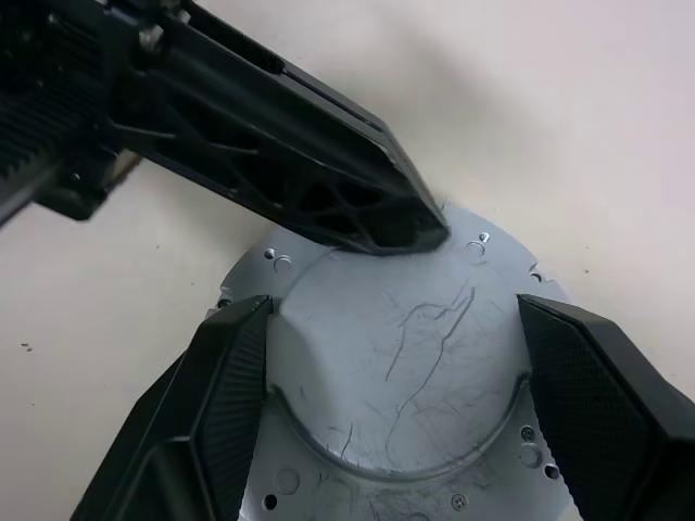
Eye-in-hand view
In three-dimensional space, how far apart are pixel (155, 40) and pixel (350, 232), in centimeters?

5.3 cm

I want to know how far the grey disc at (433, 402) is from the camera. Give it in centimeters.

9.0 cm

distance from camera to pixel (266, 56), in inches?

3.3 in

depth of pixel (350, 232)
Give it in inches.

3.9 in

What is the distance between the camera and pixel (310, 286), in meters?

0.100 m

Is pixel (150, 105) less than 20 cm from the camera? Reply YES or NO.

YES

